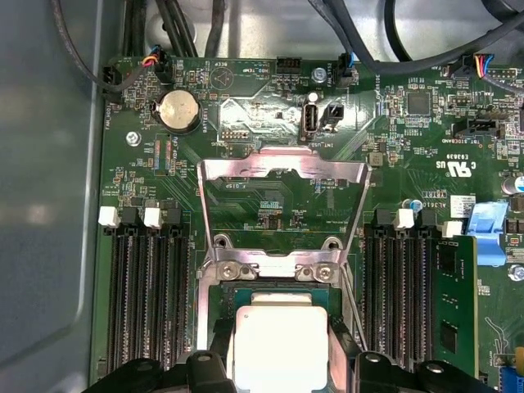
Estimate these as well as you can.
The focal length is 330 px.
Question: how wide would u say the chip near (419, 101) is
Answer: Best guess: 1.1 centimetres.

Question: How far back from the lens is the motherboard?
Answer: Around 16.6 centimetres.

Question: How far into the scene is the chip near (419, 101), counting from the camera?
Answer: About 16.6 centimetres.

